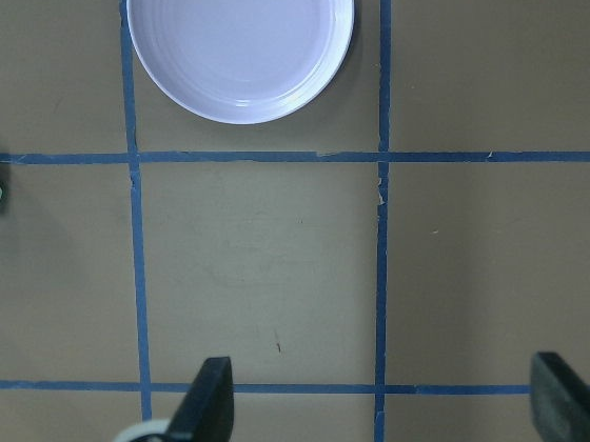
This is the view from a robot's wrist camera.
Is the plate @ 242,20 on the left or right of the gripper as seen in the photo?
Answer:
left
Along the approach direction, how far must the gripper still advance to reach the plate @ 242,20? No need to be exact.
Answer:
31 cm
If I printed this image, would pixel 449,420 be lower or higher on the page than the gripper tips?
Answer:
lower
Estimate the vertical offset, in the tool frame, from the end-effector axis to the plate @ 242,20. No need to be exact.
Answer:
up 18 cm
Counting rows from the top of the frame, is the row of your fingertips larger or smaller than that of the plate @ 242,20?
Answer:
larger
